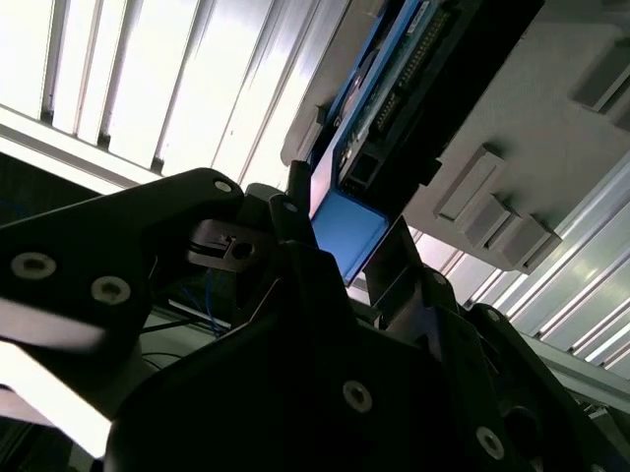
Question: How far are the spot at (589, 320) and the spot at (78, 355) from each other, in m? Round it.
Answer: around 0.40 m

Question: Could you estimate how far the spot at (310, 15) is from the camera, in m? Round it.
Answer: around 0.23 m

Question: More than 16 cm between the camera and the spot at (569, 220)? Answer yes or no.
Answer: yes

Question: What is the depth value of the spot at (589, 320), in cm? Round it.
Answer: around 34 cm

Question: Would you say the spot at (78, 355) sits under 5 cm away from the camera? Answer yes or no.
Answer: no

